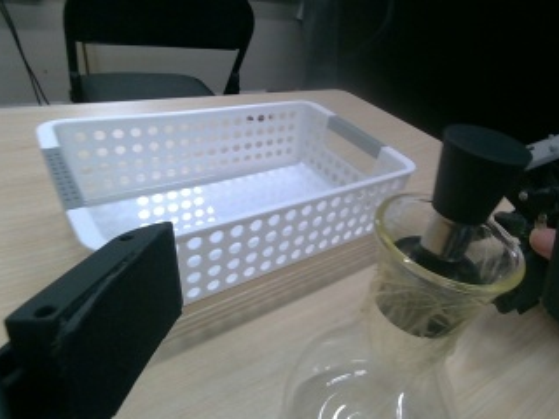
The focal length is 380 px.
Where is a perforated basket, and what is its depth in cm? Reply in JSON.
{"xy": [268, 178], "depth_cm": 41.9}
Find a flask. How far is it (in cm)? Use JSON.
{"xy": [474, 254], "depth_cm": 13.1}
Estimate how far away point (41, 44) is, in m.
1.287
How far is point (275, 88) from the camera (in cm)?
197.9
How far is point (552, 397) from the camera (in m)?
0.251
